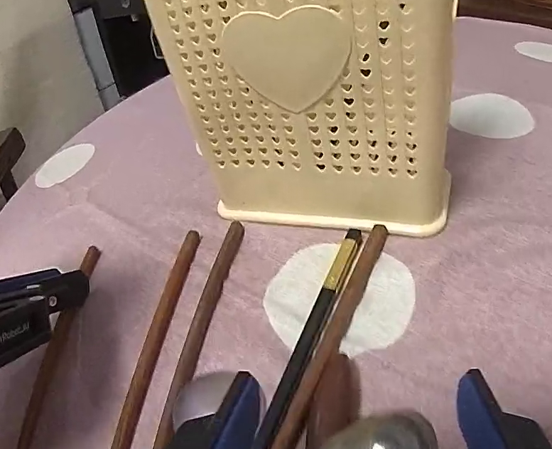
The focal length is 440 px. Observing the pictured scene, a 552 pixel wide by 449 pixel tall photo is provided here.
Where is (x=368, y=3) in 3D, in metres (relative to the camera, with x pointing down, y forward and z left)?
(-0.084, 0.147, -0.031)

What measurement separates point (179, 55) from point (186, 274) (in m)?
0.11

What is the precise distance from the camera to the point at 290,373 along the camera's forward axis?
0.550 feet

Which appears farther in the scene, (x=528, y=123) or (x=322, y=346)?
(x=528, y=123)

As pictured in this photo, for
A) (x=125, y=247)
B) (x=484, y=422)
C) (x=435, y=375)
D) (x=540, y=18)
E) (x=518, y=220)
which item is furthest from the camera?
(x=540, y=18)

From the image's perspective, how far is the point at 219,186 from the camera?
0.25m

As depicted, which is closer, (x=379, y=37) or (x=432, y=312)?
(x=379, y=37)

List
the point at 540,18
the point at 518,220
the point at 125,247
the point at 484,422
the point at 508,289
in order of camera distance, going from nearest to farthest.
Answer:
the point at 484,422 → the point at 508,289 → the point at 518,220 → the point at 125,247 → the point at 540,18

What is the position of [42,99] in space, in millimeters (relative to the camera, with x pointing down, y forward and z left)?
(-287, 868, 539)

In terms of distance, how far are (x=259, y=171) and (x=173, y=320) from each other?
0.288ft

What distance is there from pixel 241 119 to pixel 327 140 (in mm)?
44

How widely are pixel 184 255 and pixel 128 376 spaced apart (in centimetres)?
7.4

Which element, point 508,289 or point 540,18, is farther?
point 540,18

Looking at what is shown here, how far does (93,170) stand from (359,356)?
292 millimetres

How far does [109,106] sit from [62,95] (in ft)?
0.46

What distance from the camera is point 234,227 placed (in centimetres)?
24.3

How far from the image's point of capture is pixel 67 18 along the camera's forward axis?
0.84 m

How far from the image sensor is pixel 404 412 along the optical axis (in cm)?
14.5

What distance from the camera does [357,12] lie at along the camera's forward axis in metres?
0.15

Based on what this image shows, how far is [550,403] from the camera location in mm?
130

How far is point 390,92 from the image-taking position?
0.564ft

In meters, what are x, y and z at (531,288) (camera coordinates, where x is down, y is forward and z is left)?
(0.028, 0.172, -0.115)

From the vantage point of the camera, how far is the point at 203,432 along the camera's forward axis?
0.291 feet
